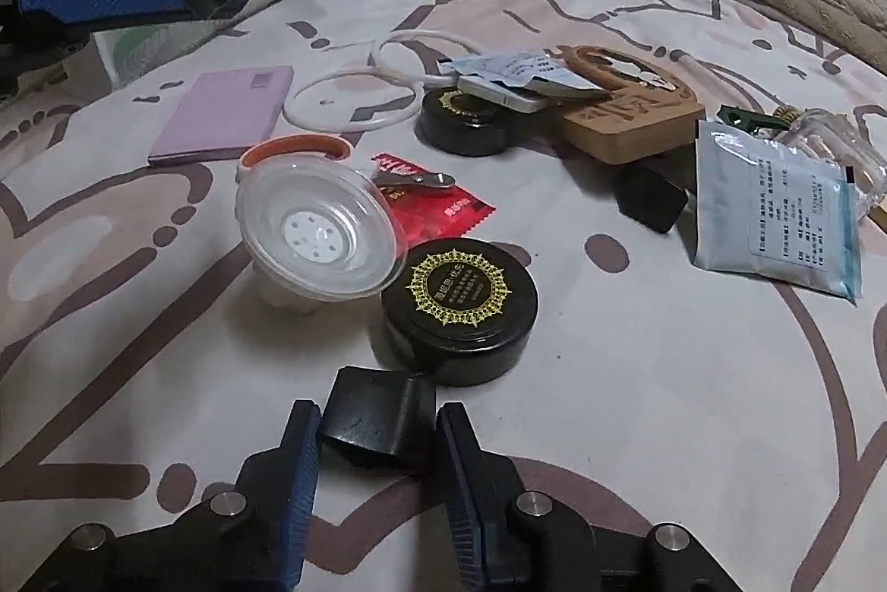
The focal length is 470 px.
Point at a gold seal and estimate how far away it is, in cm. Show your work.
Position in the image: (452, 306)
Edge pixels: (418, 264), (500, 312)
Apparent size = √((500 - 418)² + (312 - 264)²) = 95 px
Physical size ≈ 3.0 cm
Distance = focal length × physical size / apparent size = 470 × 3.0 / 95 = 14.8 cm
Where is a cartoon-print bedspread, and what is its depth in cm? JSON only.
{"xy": [69, 351], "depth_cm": 15.0}
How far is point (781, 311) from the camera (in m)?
0.139
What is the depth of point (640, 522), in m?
0.104
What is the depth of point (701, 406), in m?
0.123
